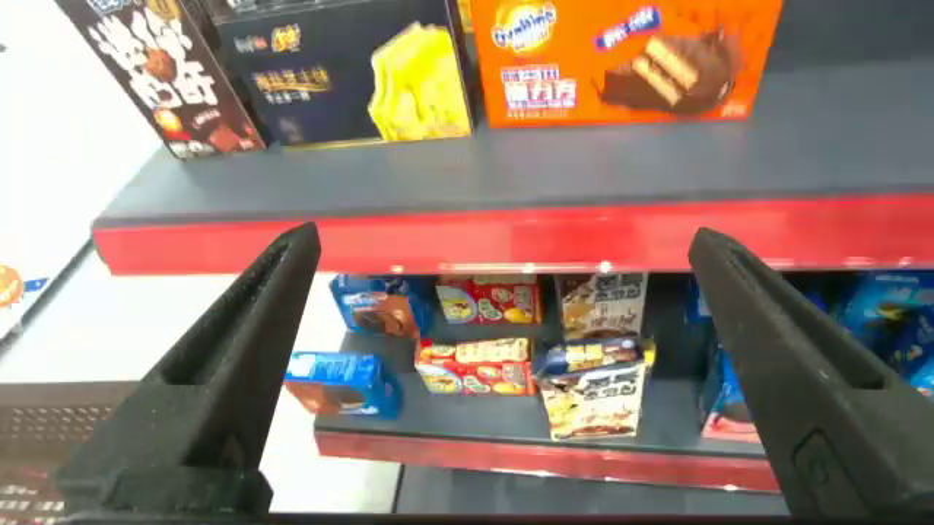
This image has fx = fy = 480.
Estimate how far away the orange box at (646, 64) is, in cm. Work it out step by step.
Real size ≈ 17.2 cm
Edges: (479, 64), (765, 64)
Size in pixels = 765 − 479 = 286 px
Distance = focal length × real size / size in pixels = 480 × 17.2 / 286 = 28.9 cm
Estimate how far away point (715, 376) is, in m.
0.519
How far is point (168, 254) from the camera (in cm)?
35.5
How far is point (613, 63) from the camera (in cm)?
29.2
